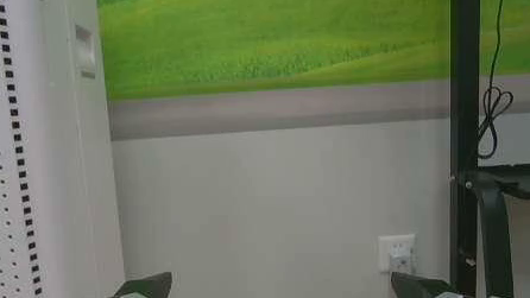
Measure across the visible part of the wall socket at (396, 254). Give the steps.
Actual size ≈ 7.6 cm
Edge pixels: (379, 254), (414, 254)
Apparent size = 414 − 379 = 35 px
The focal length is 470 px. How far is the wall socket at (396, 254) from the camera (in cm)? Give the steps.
Depth = focal length × actual size / apparent size = 470 × 7.6 / 35 = 102.1 cm
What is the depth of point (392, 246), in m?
1.047
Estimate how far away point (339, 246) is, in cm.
105.3
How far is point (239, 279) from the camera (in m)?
1.060
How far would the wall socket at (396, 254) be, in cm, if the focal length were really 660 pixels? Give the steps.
Depth = focal length × actual size / apparent size = 660 × 7.6 / 35 = 143.3 cm
